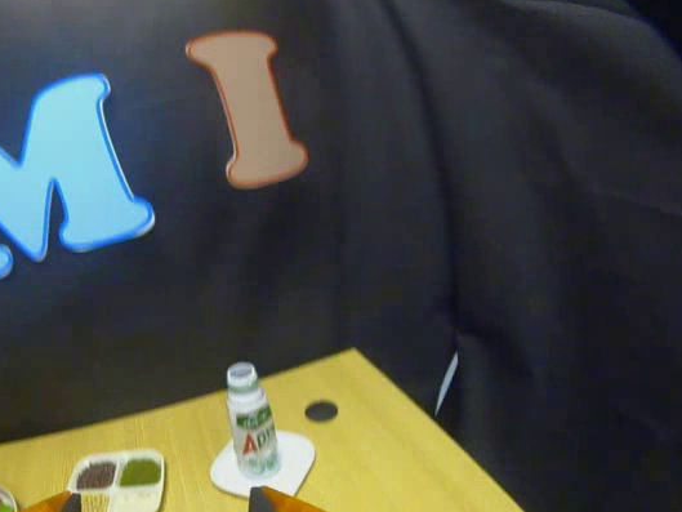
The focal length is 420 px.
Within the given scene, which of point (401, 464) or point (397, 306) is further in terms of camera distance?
point (397, 306)

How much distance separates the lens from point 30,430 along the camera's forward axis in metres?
0.560

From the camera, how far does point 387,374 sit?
3.041 feet

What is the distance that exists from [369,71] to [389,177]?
246 mm

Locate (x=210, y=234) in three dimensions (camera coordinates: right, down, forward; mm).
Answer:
(-214, -44, 684)

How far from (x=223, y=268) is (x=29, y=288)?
334 mm

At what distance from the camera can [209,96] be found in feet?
2.104

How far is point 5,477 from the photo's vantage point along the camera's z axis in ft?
1.421

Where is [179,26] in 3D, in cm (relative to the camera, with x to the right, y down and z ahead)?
(-21.2, -46.4, 59.4)

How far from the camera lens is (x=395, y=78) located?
80.4cm

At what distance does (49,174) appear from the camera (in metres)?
0.531

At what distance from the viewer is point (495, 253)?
0.804 meters

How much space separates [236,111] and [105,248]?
0.345 metres

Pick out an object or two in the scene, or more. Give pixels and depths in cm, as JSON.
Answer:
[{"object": "small bottle", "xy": [253, 421], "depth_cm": 46.9}, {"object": "white coaster", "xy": [295, 459], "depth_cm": 54.6}, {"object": "pale divided dish", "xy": [119, 488], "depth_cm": 44.9}]

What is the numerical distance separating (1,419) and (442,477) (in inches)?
30.52

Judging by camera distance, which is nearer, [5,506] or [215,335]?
[5,506]

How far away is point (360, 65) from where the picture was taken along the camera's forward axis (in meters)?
0.770

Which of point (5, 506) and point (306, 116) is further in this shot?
point (306, 116)
